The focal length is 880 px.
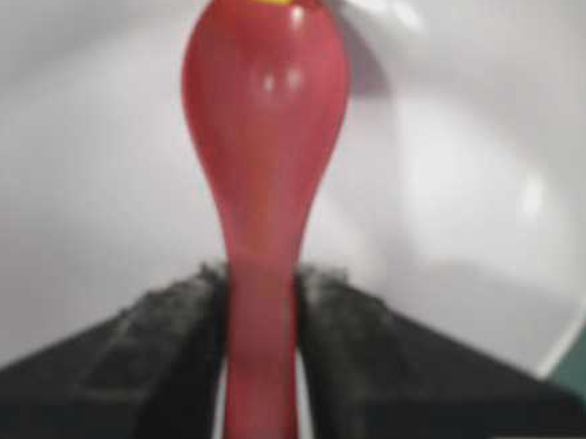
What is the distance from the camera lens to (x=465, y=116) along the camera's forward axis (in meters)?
0.197

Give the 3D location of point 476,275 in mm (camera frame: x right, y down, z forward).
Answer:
(38, 12, 184)

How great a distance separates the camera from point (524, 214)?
0.584 feet

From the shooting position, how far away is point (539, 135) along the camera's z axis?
17.8 cm

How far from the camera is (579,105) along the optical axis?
6.61 inches

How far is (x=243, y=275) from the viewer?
16.4 cm

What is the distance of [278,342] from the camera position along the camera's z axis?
0.516ft

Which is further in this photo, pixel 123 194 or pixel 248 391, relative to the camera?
pixel 123 194

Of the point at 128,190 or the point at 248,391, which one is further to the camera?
the point at 128,190

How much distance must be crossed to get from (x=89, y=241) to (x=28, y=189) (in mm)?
19

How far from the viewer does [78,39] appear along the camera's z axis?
21.0 cm

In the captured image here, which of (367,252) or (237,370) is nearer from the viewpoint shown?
(237,370)

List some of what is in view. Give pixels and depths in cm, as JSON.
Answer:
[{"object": "white bowl", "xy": [11, 112], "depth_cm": 20.2}]

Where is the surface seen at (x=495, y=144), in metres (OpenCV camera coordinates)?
(0.043, -0.016, 0.189)

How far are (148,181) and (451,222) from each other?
0.075 meters

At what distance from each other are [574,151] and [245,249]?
0.065 metres

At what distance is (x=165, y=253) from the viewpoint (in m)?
0.215

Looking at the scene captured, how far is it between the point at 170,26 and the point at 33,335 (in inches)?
3.19
